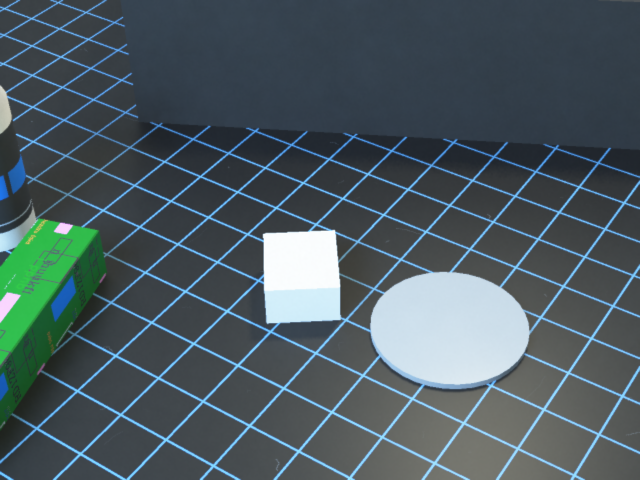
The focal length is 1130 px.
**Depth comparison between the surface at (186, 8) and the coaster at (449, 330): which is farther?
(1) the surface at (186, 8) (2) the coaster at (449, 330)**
(1)

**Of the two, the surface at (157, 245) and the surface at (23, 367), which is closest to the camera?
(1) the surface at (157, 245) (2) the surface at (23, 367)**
(2)

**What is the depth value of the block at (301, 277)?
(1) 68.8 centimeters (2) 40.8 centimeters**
(1)

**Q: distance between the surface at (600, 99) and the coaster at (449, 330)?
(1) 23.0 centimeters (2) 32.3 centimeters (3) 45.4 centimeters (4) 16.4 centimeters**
(1)

